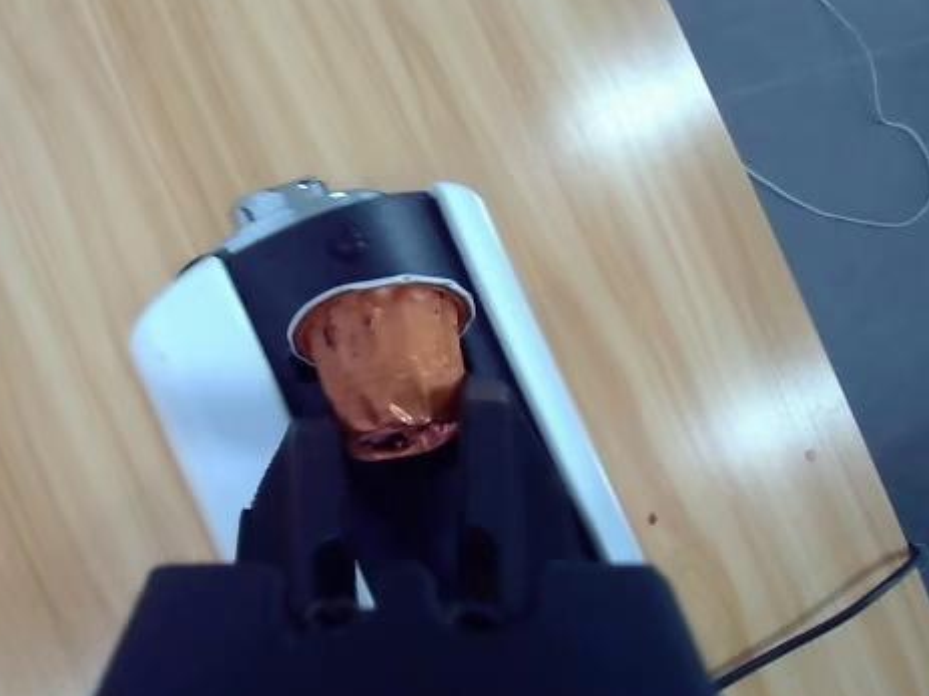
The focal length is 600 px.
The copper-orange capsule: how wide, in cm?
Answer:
The real-world width of the copper-orange capsule is close to 2.8 centimetres.
